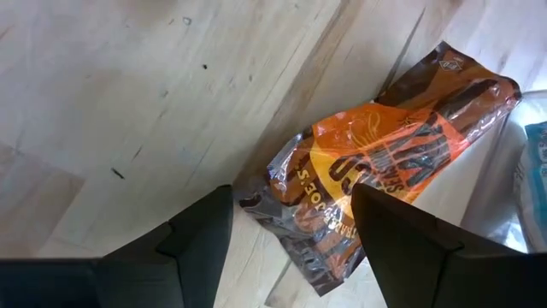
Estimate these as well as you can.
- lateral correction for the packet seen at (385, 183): right
